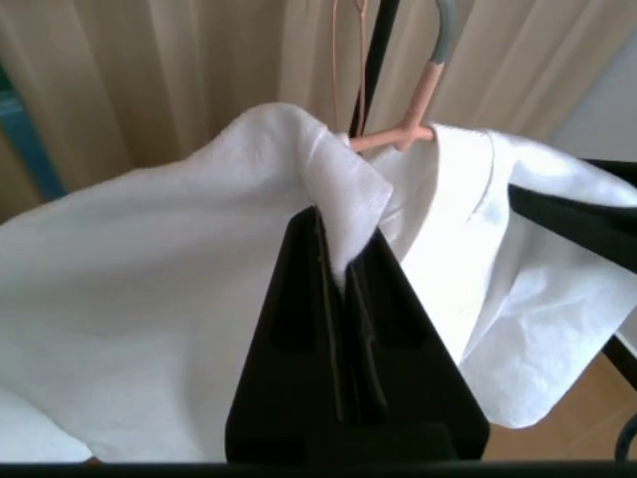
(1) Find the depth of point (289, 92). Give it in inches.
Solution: About 29.4 inches from the camera.
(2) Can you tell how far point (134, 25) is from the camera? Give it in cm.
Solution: The camera is 53.4 centimeters from point (134, 25).
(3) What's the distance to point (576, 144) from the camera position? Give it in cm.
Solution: I'd estimate 114.4 centimeters.
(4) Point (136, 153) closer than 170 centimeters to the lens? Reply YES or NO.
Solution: YES
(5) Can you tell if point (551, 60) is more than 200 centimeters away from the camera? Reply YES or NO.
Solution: NO
